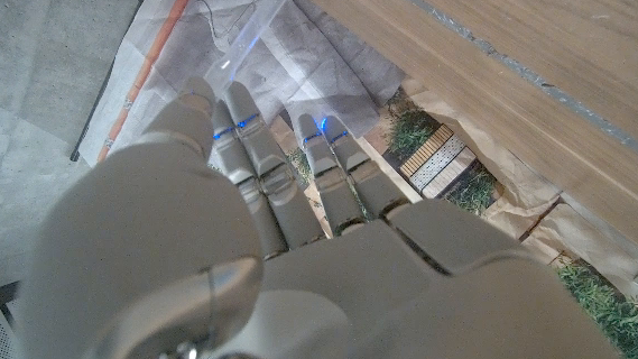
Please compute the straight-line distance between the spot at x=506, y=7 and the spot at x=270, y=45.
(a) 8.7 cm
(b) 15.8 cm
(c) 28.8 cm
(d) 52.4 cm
(d)
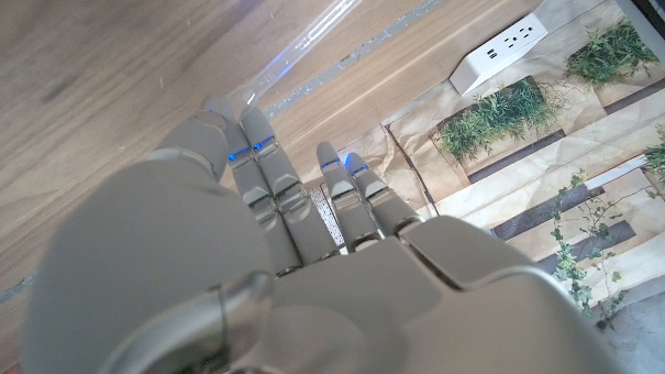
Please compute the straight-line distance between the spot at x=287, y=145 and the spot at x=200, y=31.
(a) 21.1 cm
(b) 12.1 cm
(a)
